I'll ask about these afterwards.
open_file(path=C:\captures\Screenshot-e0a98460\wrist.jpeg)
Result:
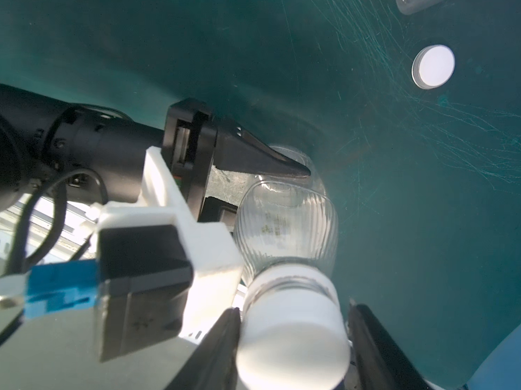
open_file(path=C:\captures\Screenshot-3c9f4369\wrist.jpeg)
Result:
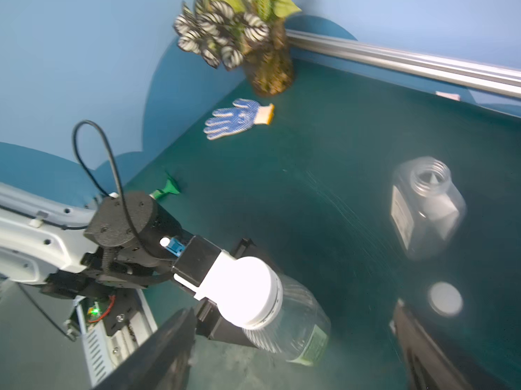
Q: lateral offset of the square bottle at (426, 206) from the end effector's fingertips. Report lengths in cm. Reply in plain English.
That's 14.7 cm to the right.

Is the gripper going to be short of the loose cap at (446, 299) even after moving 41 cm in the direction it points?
no

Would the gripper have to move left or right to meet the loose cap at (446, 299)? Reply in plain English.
The loose cap at (446, 299)? right.

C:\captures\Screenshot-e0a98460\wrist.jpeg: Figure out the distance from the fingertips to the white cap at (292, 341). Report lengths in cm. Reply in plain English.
Something like 1.7 cm.

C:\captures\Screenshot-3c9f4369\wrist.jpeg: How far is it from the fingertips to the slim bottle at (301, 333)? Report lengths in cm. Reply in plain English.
About 10.7 cm straight-line.

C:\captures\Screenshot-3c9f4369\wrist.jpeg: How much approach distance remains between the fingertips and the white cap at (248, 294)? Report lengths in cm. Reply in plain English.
4.2 cm more.

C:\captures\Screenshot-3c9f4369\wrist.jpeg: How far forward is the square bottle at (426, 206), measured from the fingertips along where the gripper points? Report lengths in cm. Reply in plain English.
17.2 cm or so.

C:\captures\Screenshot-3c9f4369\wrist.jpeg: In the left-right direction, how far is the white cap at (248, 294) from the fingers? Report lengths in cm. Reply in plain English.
My estimate is 3.2 cm to the left.

